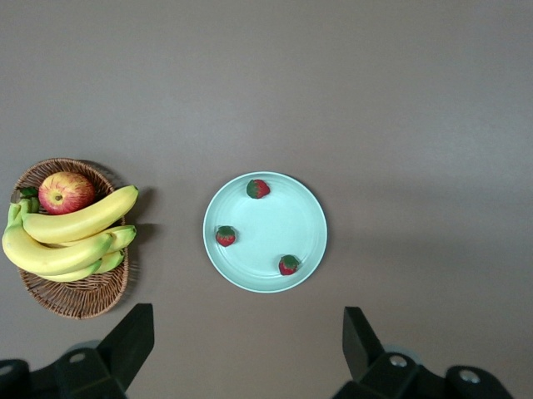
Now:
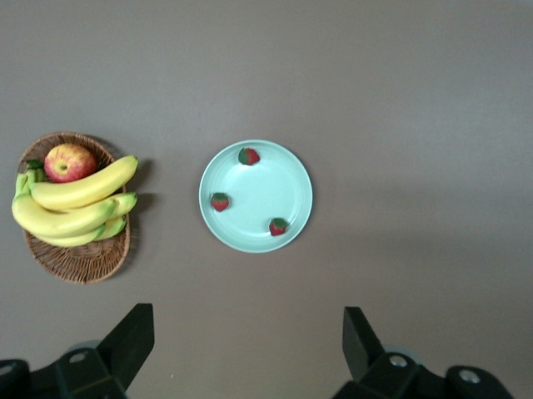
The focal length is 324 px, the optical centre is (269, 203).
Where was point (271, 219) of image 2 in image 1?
[281, 257]
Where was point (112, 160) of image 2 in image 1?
[111, 188]
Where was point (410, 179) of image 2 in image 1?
[435, 217]
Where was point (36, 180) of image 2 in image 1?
[29, 211]
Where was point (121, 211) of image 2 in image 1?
[118, 246]
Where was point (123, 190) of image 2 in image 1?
[122, 222]
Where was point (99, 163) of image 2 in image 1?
[98, 191]
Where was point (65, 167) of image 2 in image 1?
[60, 197]
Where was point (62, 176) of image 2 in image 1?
[57, 207]
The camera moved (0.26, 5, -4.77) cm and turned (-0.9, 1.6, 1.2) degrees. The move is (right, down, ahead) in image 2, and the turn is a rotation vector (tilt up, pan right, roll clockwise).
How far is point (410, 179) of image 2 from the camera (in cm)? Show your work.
In image 1: (435, 217)
Lens distortion: small
Corrected for the turn = (435, 217) rotated by (0.9, -1.6, -1.2) degrees = (424, 208)
Disparity in y = 208 - 179 = 29 px
Pixels from centre = 208 - 203 = 5 px
Depth = (focal length * move down - pixels from centre * move ahead) / disparity = (324 * 5 - 5 * (-4.77)) / 29 = (1620 - (-23.85)) / 29 = 1643.85 / 29 = 56.7 cm
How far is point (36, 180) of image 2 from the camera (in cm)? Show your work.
In image 1: (29, 211)
Lens distortion: small
Corrected for the turn = (29, 211) rotated by (0.9, -1.6, -1.2) degrees = (15, 211)
Disparity in y = 211 - 180 = 31 px
Pixels from centre = 211 - 203 = 8 px
Depth = (focal length * move down - pixels from centre * move ahead) / disparity = (324 * 5 - 8 * (-4.77)) / 31 = (1620 - (-38.16)) / 31 = 1658.16 / 31 = 53.5 cm
